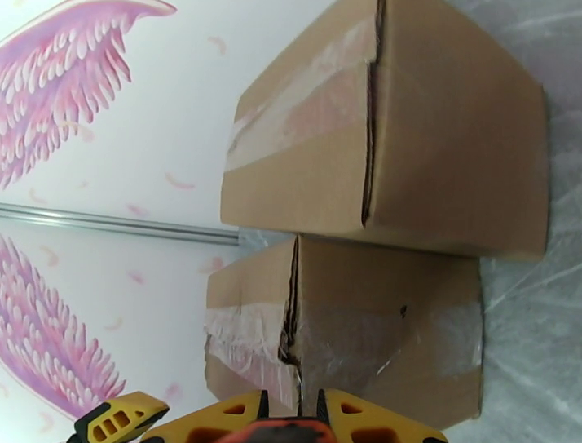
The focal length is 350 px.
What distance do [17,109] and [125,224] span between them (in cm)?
43.1

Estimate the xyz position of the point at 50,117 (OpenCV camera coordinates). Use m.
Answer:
(-0.450, -0.198, 0.496)

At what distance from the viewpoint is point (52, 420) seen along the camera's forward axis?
1.714 ft

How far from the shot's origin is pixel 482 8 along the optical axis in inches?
9.48

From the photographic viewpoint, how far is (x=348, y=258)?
0.181 m

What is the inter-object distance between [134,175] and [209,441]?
706 mm

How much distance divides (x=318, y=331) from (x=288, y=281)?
3.0 centimetres

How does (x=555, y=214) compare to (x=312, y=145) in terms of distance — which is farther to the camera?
(x=555, y=214)

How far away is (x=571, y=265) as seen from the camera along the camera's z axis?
16.6 centimetres

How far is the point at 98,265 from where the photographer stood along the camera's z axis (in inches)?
29.54

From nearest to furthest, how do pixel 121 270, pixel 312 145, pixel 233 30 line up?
pixel 312 145 → pixel 233 30 → pixel 121 270

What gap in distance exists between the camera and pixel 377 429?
0.066 m

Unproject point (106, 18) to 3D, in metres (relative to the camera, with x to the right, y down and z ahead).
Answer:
(-0.263, -0.292, 0.364)

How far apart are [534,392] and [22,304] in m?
0.949

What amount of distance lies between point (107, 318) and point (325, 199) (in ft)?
2.475

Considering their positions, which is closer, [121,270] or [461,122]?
[461,122]

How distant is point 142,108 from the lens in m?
0.530

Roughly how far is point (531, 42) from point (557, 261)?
0.585 ft

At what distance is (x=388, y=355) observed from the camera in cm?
17.9

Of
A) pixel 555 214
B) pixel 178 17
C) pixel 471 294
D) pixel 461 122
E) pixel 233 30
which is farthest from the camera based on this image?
pixel 233 30

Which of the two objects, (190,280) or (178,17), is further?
(190,280)

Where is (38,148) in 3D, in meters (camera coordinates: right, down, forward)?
(-0.526, -0.156, 0.551)

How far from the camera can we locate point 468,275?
9.01 inches
